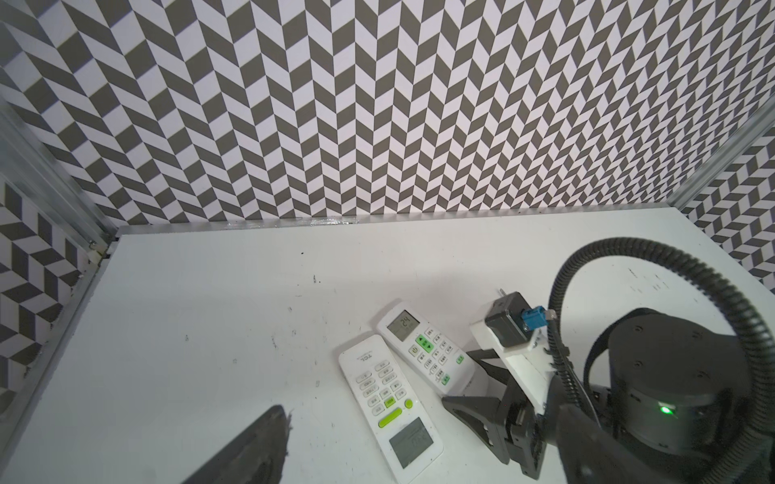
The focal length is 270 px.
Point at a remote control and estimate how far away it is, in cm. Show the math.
Location: (402, 427)
Opposite edges: (367, 421), (416, 396)
Size in the image = √((416 − 367)² + (421 − 396)²) = 55 px
Physical size ≈ 5.6 cm
Depth = focal length × physical size ÷ size in the image = 270 × 5.6 ÷ 55 = 27.5 cm
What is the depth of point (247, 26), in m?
0.283
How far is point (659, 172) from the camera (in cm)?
60.8
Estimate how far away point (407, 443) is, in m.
0.275
